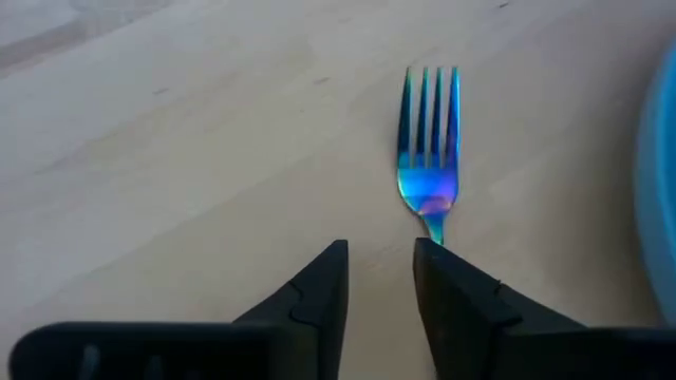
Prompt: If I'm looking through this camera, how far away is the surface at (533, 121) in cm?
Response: Roughly 13.7 cm

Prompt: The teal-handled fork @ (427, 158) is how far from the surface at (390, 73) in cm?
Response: Roughly 4.1 cm

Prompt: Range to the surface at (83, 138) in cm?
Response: Roughly 13.7 cm

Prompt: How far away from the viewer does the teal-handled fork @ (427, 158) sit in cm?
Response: Roughly 12.9 cm

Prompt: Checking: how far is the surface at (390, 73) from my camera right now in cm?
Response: Roughly 14.3 cm

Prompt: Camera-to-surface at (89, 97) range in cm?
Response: Roughly 14.2 cm

